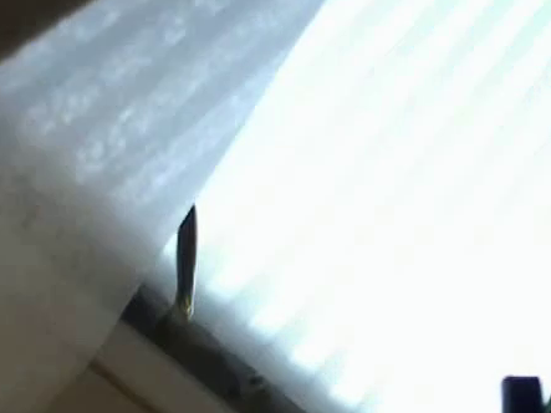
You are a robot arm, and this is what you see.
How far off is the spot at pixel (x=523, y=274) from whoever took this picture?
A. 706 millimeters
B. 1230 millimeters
A. 706 millimeters
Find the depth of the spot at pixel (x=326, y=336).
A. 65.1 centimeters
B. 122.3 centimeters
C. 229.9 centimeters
A. 65.1 centimeters
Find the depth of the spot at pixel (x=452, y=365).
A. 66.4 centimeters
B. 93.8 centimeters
A. 66.4 centimeters
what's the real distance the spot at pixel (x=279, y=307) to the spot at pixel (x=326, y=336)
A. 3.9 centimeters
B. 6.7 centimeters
A. 3.9 centimeters
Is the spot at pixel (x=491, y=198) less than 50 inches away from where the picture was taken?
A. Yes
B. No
A. Yes
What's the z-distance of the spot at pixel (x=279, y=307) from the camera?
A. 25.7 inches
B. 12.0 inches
A. 25.7 inches
